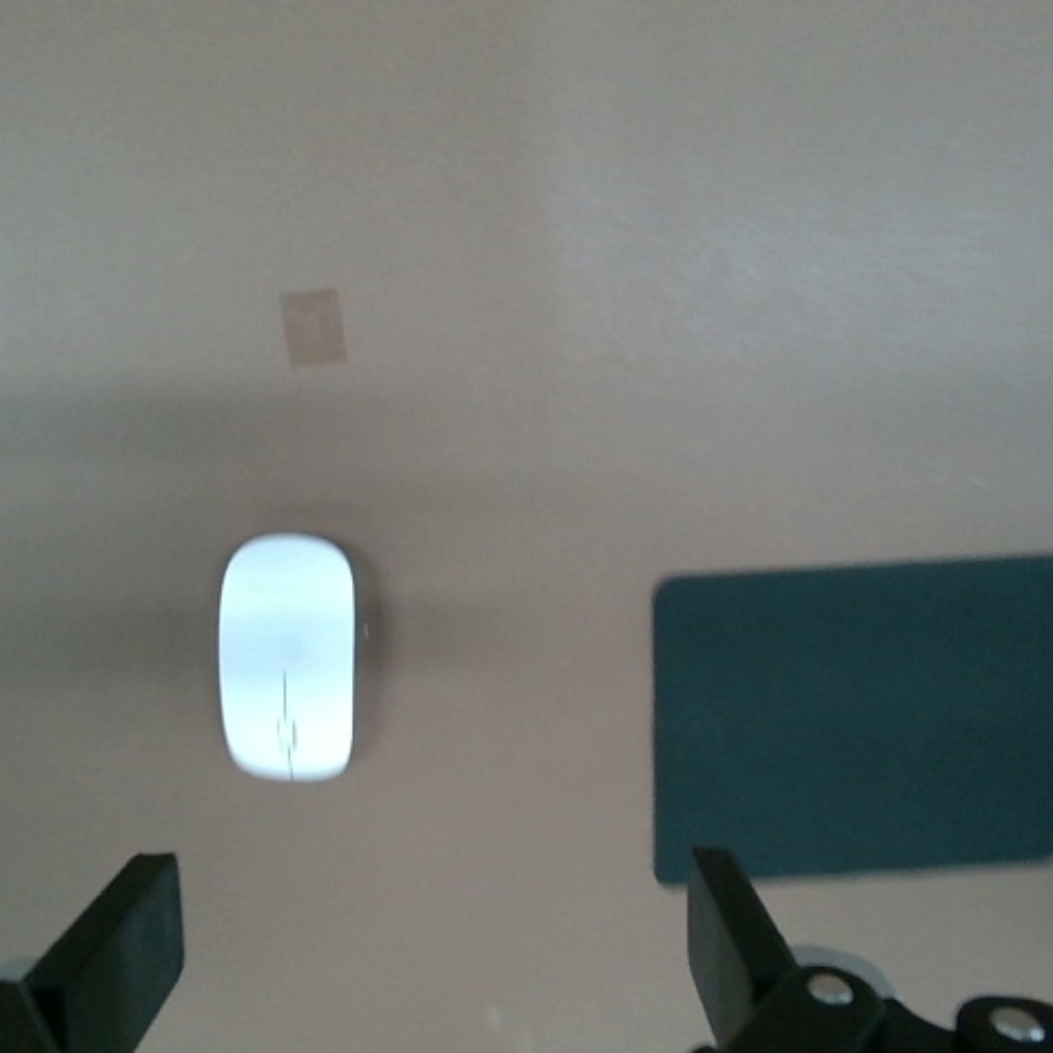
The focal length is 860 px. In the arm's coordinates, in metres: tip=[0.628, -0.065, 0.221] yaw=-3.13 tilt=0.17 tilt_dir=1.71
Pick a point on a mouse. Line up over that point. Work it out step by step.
Mouse: at (289, 657)
Spot straight below the gripper: (458, 551)
Offset right in the image ≈ -0.075 m
Offset up in the image ≈ -0.042 m
Image right, in the arm's axes = (cos(yaw), sin(yaw)) = (cos(-3.13), sin(-3.13)) = (-1.000, -0.012)
Image up, in the arm's axes = (-sin(yaw), cos(yaw)) = (0.012, -1.000)
Move = offset right · image right + offset up · image up = -0.075 · (-1.000, -0.012) + (-0.042) · (0.012, -1.000) = (0.074, 0.043) m
Goal = tip + move = (0.628, -0.065) + (0.074, 0.043) = (0.702, -0.022) m
Distance to move = √(0.074² + 0.043²) = 0.086 m
Lined up before moving (within 0.02 m)? 0.086 ≥ 0.02, so no
